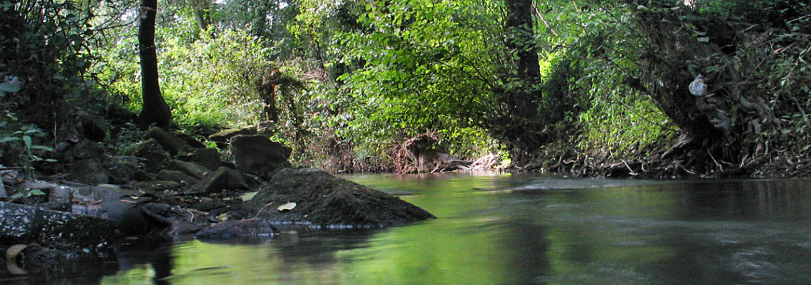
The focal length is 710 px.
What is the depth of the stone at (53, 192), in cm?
456.6
